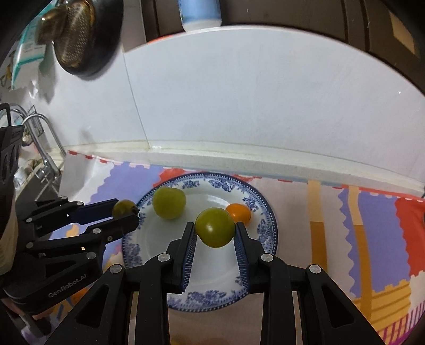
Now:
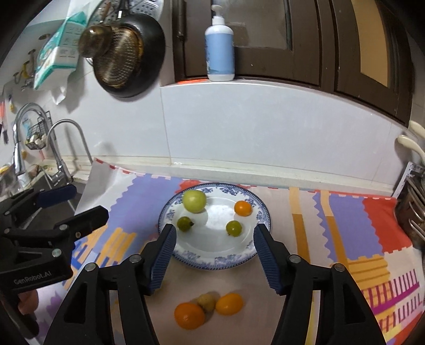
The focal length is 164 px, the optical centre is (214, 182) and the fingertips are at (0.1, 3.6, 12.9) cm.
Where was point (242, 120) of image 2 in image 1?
[236, 81]
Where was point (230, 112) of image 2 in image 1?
[217, 70]
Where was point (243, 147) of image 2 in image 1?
[241, 121]
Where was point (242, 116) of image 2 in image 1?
[235, 75]
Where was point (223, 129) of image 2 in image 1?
[209, 97]
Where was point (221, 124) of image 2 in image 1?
[206, 89]
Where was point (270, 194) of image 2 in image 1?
[280, 191]
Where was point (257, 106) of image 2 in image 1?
[257, 58]
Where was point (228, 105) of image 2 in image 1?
[212, 61]
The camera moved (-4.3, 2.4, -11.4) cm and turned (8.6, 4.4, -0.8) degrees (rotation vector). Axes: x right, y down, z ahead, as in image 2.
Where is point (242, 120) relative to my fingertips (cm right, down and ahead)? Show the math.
In image 1: (236, 81)
Lens distortion: large, but it mostly cancels out here
Without the rotation = (236, 81) rotated by (-8.6, -4.4, 0.8) degrees = (223, 113)
Parallax in x = 223 - 242 = -19 px
Pixels from centre = 223 - 214 = 9 px
Depth = (focal length * move right - pixels from centre * move ahead) / parallax = (164 * (-4.3) - 9 * (-11.4)) / (-19) = (-705.2 - (-102.6)) / (-19) = -602.6 / (-19) = 31.7 cm
Right of the camera ≈ 5.7 cm
Down from the camera ≈ -12.7 cm
Offset = (right, down, depth) - fingertips = (5.7, -12.7, 31.7) - (0.1, 3.6, 12.9) = (5.6, -16.3, 18.8) cm
Between the fingers? no
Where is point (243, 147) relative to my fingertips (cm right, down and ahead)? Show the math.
In image 1: (241, 121)
Lens distortion: small
Without the rotation = (241, 121) rotated by (-8.6, -4.4, 0.8) degrees = (228, 148)
Parallax in x = 228 - 243 = -15 px
Pixels from centre = 228 - 214 = 14 px
Depth = (focal length * move right - pixels from centre * move ahead) / parallax = (164 * (-4.3) - 14 * (-11.4)) / (-15) = (-705.2 - (-159.6)) / (-15) = -545.6 / (-15) = 36.4 cm
Right of the camera ≈ 6.6 cm
Down from the camera ≈ -8.0 cm
Offset = (right, down, depth) - fingertips = (6.6, -8.0, 36.4) - (0.1, 3.6, 12.9) = (6.5, -11.6, 23.5) cm
Between the fingers? no
